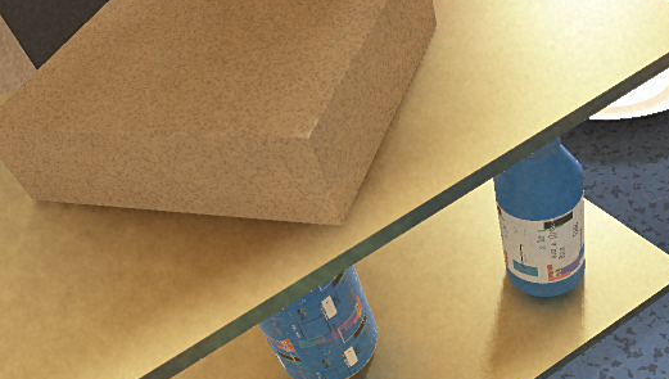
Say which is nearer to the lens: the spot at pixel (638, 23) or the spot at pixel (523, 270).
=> the spot at pixel (638, 23)
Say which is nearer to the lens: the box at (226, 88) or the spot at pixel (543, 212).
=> the box at (226, 88)
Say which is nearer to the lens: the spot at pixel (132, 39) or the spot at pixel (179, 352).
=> the spot at pixel (179, 352)
